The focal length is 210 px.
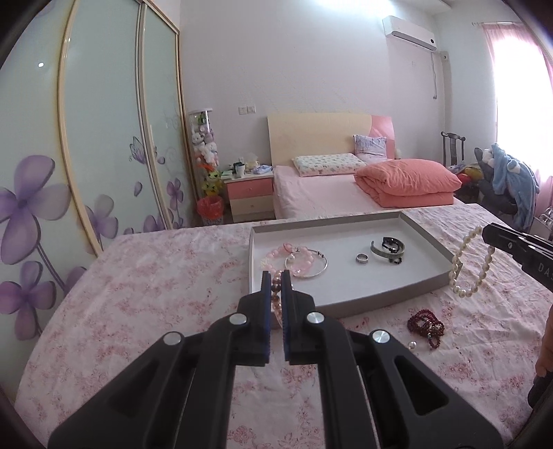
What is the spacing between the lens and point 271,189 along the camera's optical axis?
202.6cm

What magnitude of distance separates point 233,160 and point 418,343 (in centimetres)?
228.6

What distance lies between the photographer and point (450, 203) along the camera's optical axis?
3.781ft

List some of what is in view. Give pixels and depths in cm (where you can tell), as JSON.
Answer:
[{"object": "ring", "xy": [362, 258]}, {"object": "silver bangle", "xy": [323, 269]}, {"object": "loose pearl", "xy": [412, 344], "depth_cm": 18.0}, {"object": "white pearl bracelet", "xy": [468, 268]}, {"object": "dark red bead bracelet", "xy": [425, 323]}, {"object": "pink bead bracelet", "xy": [294, 259]}]

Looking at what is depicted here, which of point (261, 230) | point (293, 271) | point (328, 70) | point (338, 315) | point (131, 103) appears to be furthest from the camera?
point (328, 70)

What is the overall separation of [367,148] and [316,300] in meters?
2.217

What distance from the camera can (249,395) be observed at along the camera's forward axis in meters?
0.160

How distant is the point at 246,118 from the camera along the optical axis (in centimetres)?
202.2

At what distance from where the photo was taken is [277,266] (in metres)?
0.342

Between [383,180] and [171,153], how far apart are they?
1.706m

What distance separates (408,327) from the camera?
0.668 ft

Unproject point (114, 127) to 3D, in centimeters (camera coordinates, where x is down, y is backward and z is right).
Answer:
(-56.2, -85.9, -92.5)

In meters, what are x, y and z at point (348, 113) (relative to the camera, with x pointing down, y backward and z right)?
(-1.233, -2.016, 0.804)

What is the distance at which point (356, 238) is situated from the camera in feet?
1.278

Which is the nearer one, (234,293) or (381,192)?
(234,293)

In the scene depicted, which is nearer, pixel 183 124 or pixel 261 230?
pixel 261 230

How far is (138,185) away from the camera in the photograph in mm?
1171

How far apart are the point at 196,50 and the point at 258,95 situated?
0.914m
